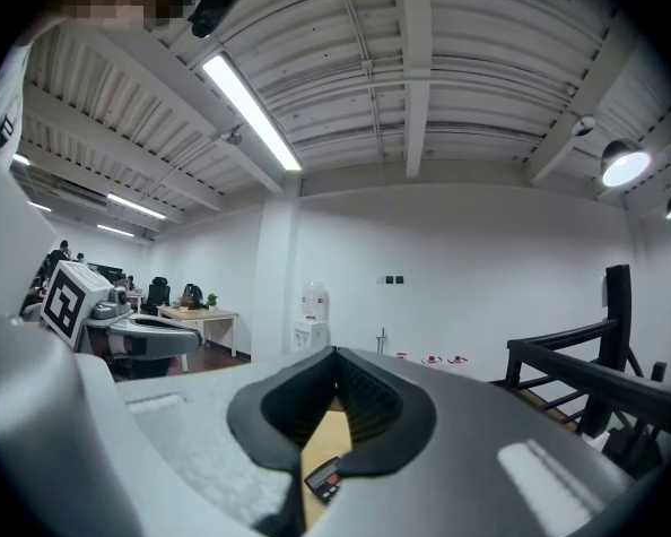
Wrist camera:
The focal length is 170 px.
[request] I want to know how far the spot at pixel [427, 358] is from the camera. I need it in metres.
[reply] 1.660 metres.
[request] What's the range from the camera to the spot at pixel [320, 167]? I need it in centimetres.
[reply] 218.8 centimetres.
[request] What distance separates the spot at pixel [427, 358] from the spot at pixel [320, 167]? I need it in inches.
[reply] 109.8 inches.
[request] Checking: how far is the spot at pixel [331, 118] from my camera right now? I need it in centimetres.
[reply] 140.7 centimetres.
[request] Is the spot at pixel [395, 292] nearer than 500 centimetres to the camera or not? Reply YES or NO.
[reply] YES.
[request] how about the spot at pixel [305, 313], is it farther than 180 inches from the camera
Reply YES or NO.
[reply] NO.
